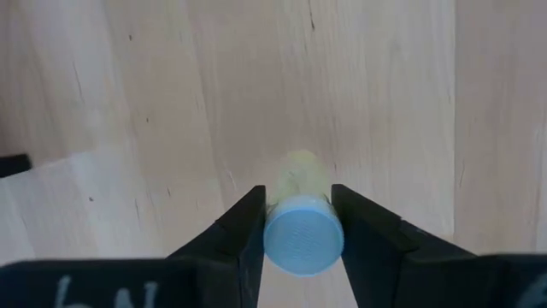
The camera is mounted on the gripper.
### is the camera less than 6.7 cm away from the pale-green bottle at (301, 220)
No

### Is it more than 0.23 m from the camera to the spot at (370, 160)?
No

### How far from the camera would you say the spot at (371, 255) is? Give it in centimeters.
7.3 cm

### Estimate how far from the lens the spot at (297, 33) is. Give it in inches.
5.9 in

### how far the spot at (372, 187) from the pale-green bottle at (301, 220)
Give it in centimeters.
9.3 cm

